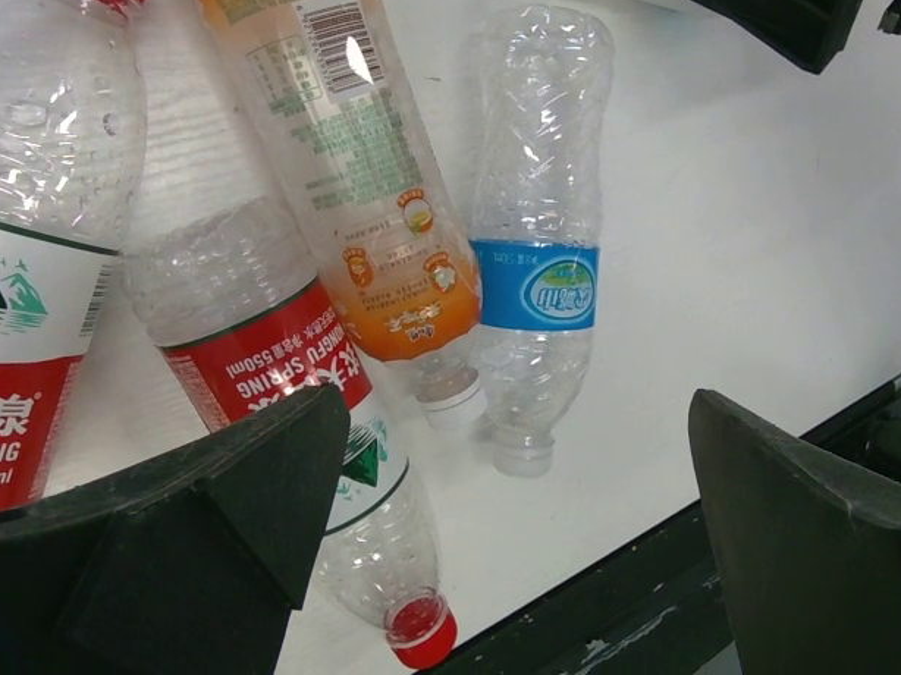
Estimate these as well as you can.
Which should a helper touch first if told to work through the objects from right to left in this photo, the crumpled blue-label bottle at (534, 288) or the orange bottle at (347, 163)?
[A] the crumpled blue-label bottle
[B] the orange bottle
[A]
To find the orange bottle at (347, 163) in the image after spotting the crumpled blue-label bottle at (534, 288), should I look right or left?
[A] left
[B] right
[A]
